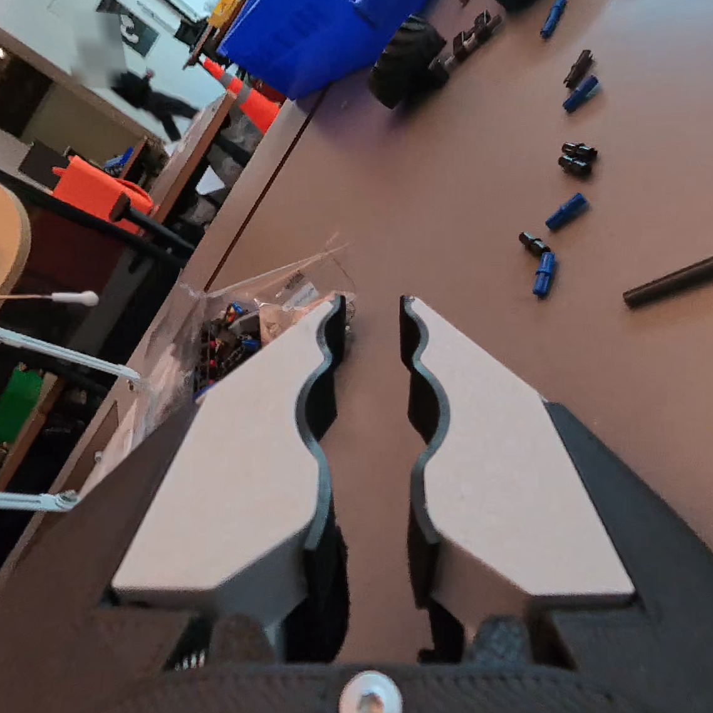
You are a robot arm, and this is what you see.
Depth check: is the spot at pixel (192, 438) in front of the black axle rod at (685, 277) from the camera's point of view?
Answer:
Yes
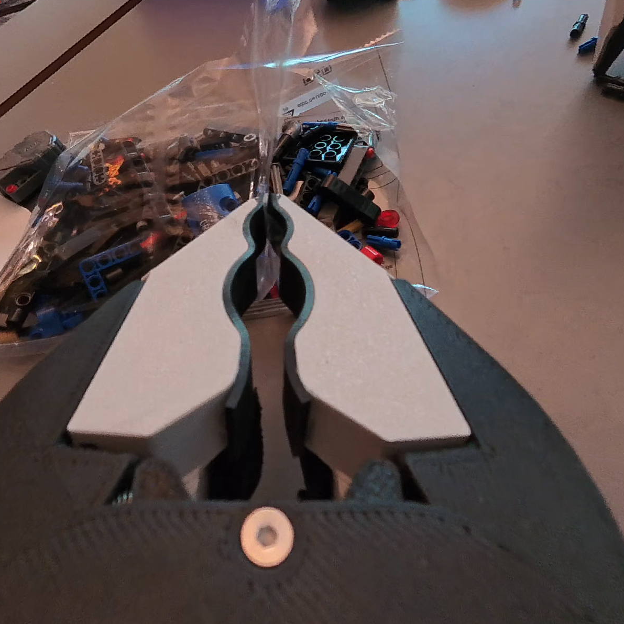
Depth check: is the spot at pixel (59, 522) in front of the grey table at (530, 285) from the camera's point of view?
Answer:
Yes
